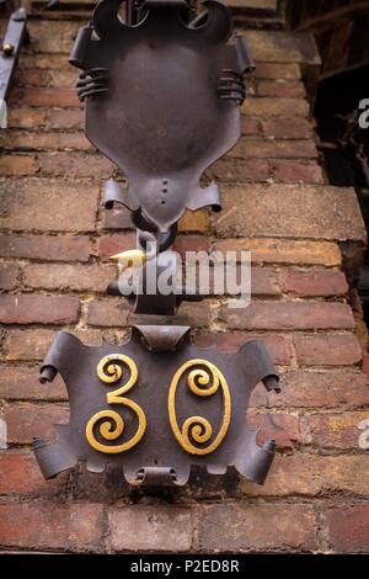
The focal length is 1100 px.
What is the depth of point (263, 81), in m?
2.138
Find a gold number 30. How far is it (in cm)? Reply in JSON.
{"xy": [190, 428], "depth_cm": 151.3}
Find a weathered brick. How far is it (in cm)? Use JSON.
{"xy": [288, 315], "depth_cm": 175.4}
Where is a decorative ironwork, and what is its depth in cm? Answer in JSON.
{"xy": [158, 407], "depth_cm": 153.3}
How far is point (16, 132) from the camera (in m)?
1.989
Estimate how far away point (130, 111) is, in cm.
171.0
